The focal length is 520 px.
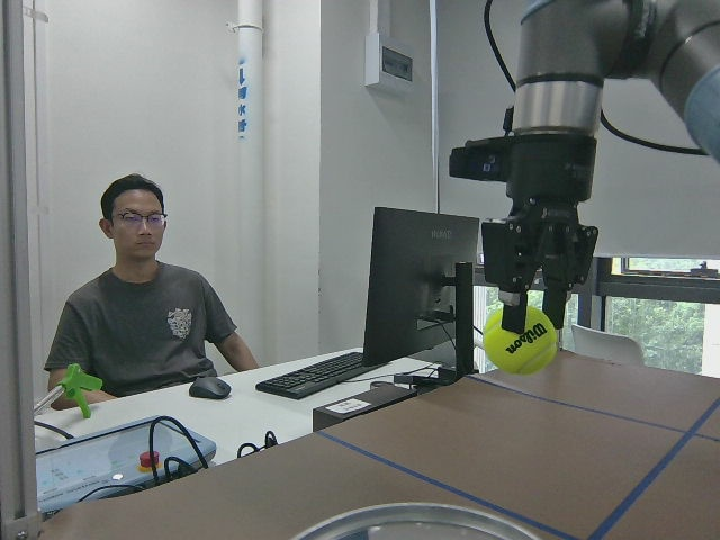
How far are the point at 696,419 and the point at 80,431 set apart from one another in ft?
3.65

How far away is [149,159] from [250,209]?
1.638ft

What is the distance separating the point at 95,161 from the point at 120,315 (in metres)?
0.92

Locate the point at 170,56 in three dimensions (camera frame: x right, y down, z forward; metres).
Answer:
(-0.867, -0.985, 2.385)

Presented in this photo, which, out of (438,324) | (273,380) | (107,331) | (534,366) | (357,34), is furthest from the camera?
(357,34)

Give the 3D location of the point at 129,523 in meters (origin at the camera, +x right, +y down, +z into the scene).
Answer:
(-0.232, 0.253, 0.524)

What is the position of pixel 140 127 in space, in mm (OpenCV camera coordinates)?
(-970, -637, 2300)

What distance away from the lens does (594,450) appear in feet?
2.35

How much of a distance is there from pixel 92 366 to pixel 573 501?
140.6cm

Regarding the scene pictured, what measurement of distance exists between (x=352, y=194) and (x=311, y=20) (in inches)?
31.46

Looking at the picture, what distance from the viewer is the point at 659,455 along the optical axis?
27.68 inches

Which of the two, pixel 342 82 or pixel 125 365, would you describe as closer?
pixel 125 365

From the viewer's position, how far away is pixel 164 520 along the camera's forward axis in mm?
530

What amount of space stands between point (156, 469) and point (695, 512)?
71.7cm

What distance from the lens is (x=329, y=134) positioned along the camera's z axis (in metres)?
2.40

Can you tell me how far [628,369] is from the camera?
1.15 metres

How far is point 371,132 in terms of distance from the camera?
260.7 cm

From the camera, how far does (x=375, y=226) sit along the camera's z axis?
0.98 meters

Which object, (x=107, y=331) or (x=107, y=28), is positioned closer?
(x=107, y=331)

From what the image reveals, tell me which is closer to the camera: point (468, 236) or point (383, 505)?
point (383, 505)

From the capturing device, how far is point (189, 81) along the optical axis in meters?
2.46

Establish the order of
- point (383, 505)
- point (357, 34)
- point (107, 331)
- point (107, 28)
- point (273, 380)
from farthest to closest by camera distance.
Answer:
point (357, 34) → point (107, 28) → point (107, 331) → point (273, 380) → point (383, 505)

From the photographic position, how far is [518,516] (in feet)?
1.79
